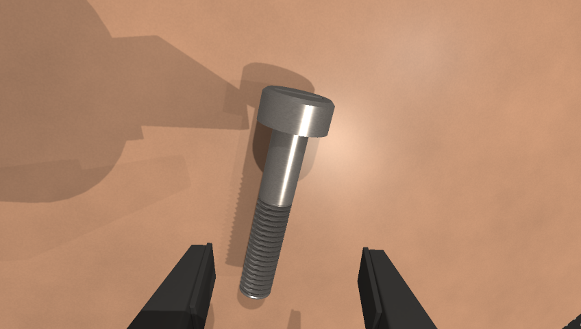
How far away from the viewer does the bolt at [280, 177] sit?
(A) 7.5 cm
(B) 15.8 cm
(C) 3.6 cm
Answer: (B) 15.8 cm
Is the camera more than 10 cm away from the spot at [10, 279]?
(A) No
(B) Yes
Answer: (B) Yes
Camera distance of the spot at [391, 53]?
(A) 24.6 cm
(B) 17.2 cm
(C) 35.3 cm
Answer: (B) 17.2 cm
If I'm looking through this camera, how far away is the spot at [493, 248]?
(A) 22.6 cm
(B) 42.3 cm
Answer: (A) 22.6 cm
